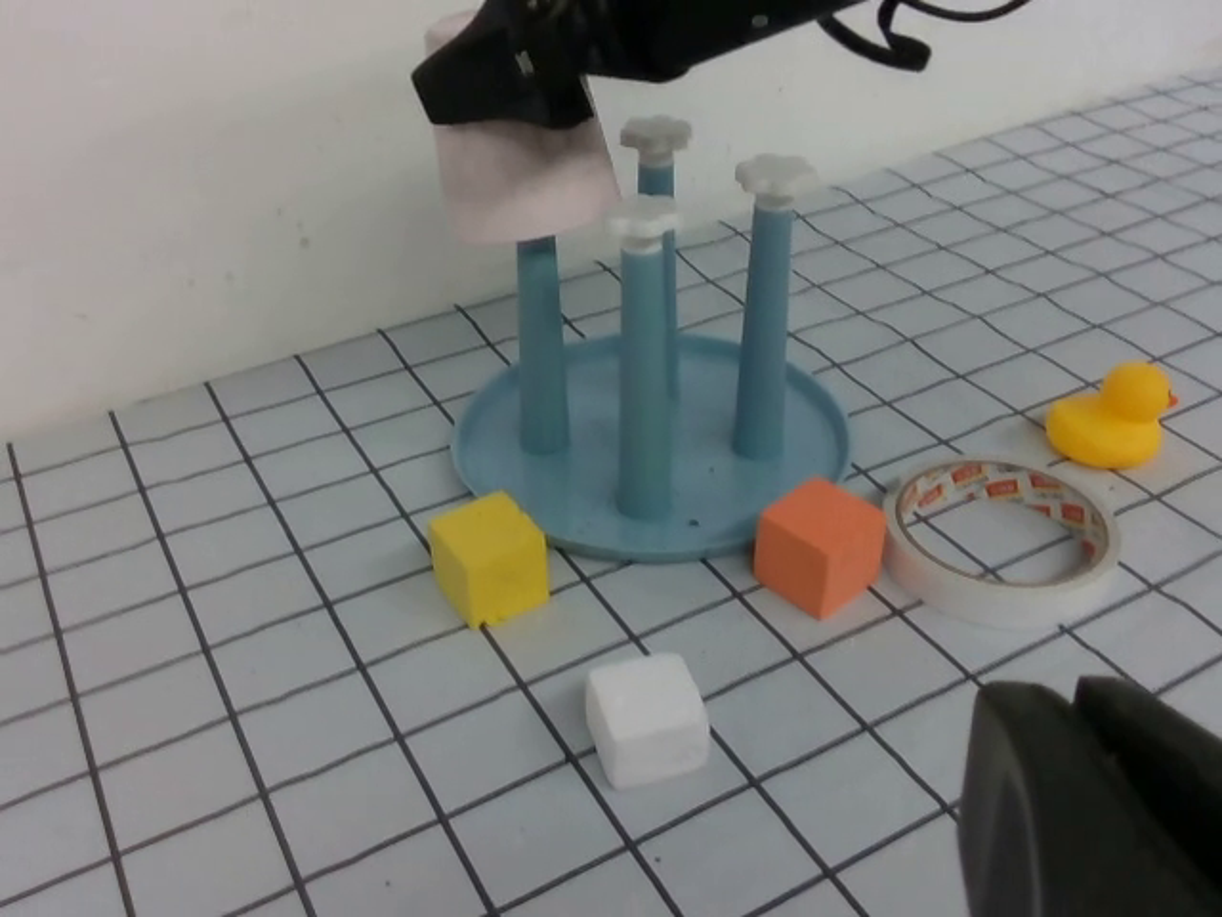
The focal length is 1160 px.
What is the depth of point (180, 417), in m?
0.615
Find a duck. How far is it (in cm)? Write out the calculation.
Position in the image: (1104, 428)
Endpoints: (1099, 392), (1141, 465)
Apparent span = sqrt((1141 - 1099)**2 + (465 - 392)**2) = 84 px
Actual span ~ 3.8 cm
Depth = focal length * actual span / apparent span = 1160 * 3.8 / 84 = 52.5 cm
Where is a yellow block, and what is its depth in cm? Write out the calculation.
Position in the image: (489, 553)
Endpoints: (466, 504), (516, 616)
Apparent span = sqrt((516 - 466)**2 + (616 - 504)**2) = 123 px
Actual span ~ 4.9 cm
Depth = focal length * actual span / apparent span = 1160 * 4.9 / 123 = 46.2 cm
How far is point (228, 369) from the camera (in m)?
0.652
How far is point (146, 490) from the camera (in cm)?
56.4
